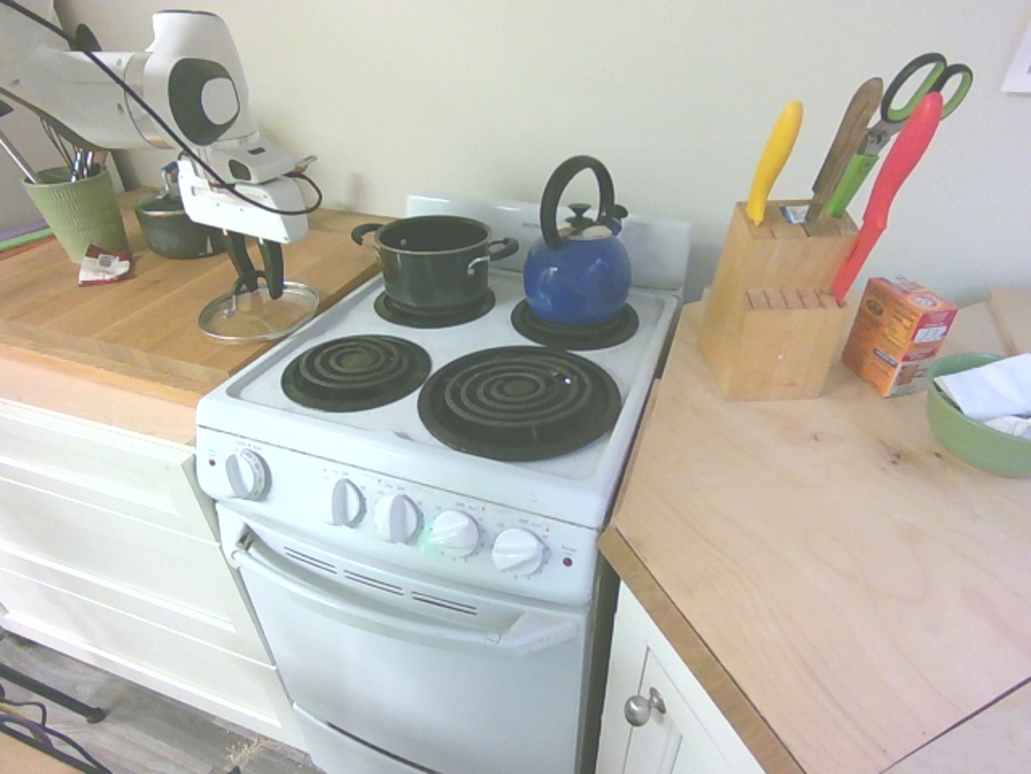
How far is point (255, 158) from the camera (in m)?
0.745
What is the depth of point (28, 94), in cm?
58.4
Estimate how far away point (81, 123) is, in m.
0.640
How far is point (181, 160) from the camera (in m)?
0.830
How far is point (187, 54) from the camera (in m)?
0.646
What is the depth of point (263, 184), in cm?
75.0
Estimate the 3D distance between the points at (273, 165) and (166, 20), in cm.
17.1
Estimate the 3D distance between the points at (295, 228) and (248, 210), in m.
0.067
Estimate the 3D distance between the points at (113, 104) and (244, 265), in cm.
27.6
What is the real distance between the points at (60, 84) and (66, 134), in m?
0.054
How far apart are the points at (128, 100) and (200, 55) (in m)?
0.092
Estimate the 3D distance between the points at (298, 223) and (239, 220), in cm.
9.0
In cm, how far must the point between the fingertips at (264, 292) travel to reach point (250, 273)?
3.4
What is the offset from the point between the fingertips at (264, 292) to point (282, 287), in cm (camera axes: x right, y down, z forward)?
3.3, -0.4, -1.9
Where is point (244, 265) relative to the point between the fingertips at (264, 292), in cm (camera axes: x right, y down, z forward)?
-2.3, -3.6, -1.6
